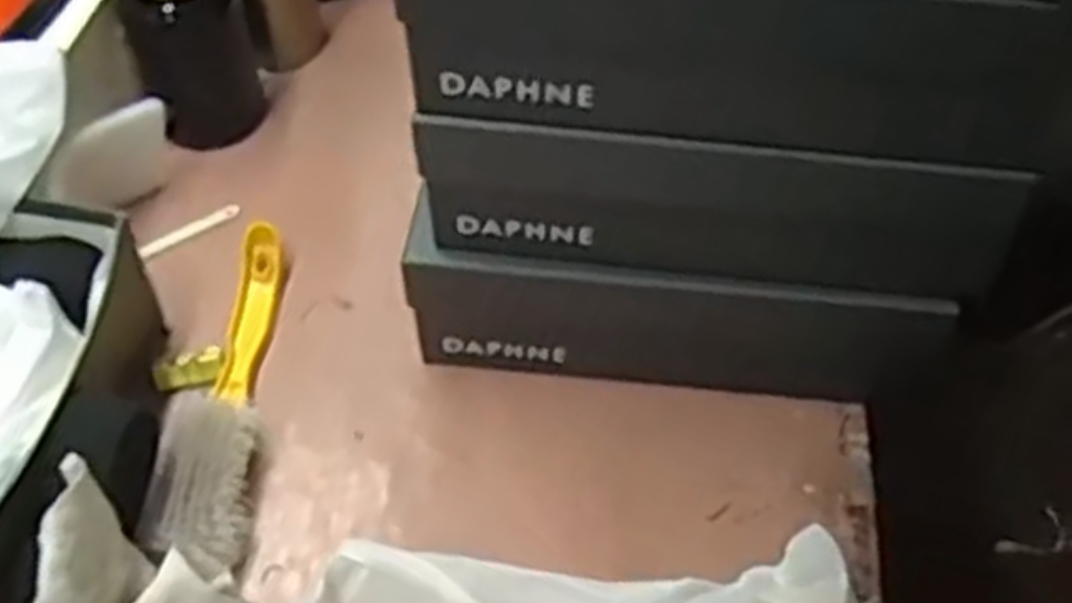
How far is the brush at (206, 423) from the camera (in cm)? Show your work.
Edge pixels: (257, 220), (206, 578)
Actual span across the line of sight ≈ 20.9 cm
Span in the image = √((257 − 206)² + (578 − 220)²) = 362 px
Focal length ≈ 1310 px
Depth = focal length × actual span ÷ span in the image = 1310 × 20.9 ÷ 362 = 75.6 cm
